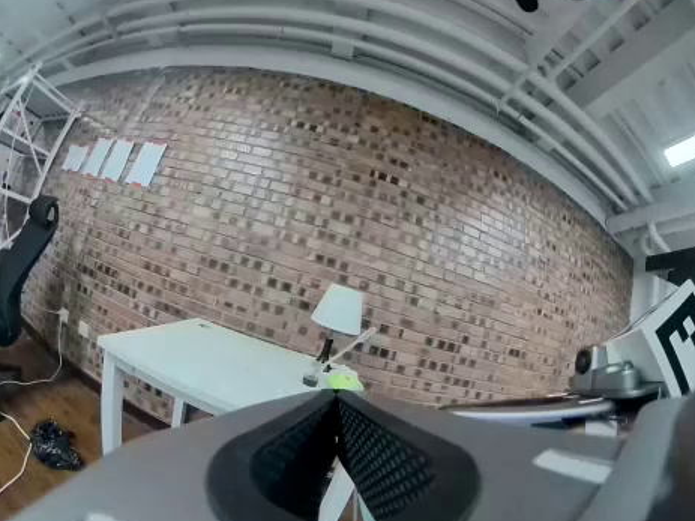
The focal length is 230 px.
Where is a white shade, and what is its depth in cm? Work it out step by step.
Location: (338, 313)
Opposite edges: (333, 330), (345, 287)
Span in the image = sqrt((345 - 333)**2 + (330 - 287)**2) = 45 px
Real span ~ 17.6 cm
Depth = focal length * real span / span in the image = 230 * 17.6 / 45 = 90.0 cm
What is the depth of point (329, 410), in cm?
9.7
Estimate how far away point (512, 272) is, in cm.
120.1
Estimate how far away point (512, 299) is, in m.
1.187
